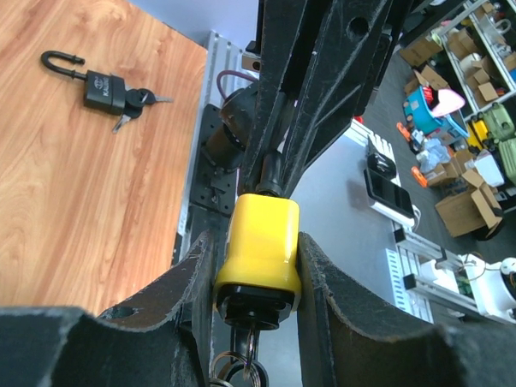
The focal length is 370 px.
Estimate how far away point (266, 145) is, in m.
0.153
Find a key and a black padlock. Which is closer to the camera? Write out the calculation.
Key: at (151, 98), depth ~ 54.6 cm
Black padlock: at (105, 91), depth ~ 48.0 cm
Comparison: 48.0 < 54.6
Answer: black padlock
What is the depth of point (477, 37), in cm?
413.0
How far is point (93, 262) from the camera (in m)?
0.399
